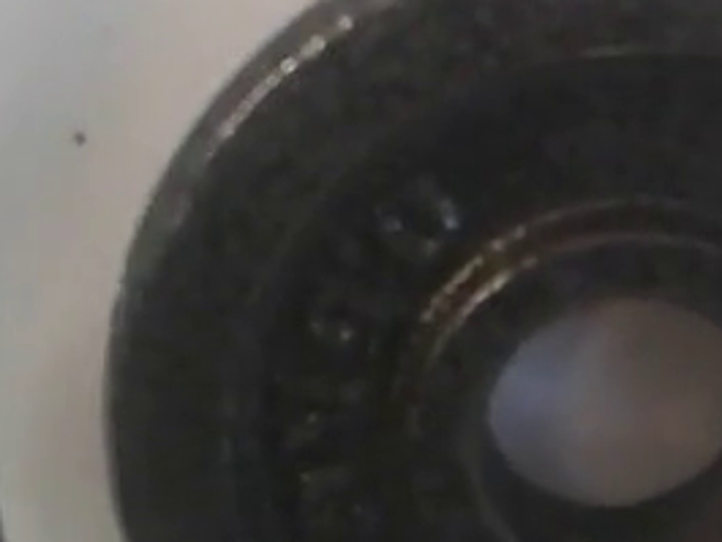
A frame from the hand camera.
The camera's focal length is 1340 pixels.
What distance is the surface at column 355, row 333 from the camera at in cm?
11.5 cm

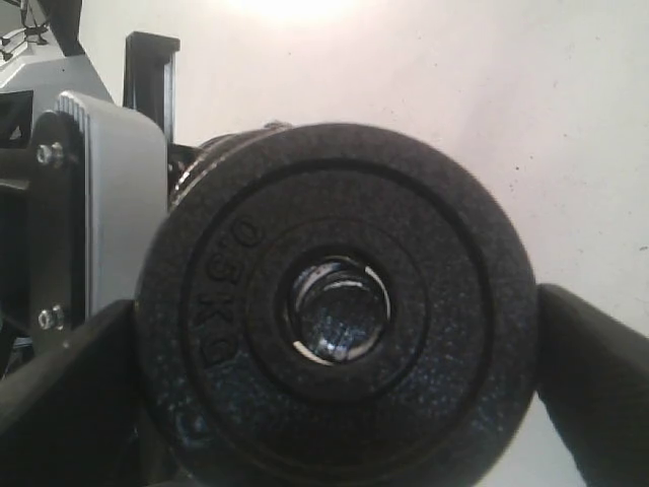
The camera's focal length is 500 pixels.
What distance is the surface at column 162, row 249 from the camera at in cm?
9.7 cm

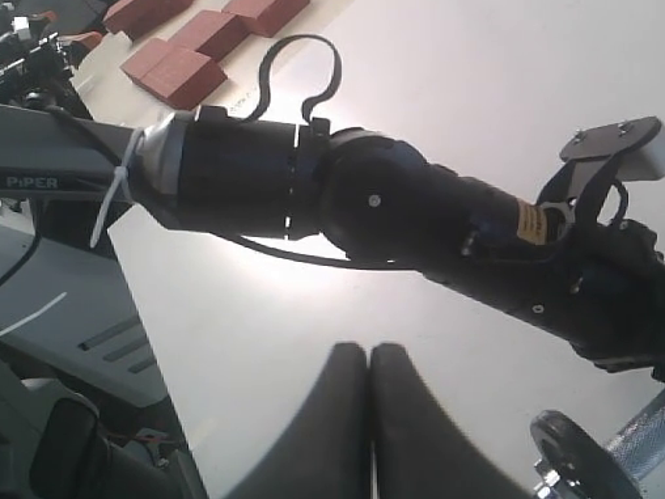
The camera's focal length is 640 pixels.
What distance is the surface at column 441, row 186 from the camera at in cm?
29.7 cm

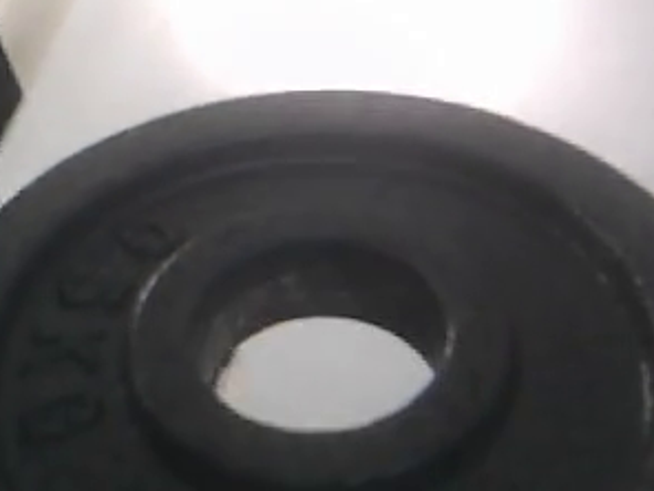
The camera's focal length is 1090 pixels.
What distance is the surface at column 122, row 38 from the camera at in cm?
86.0 cm

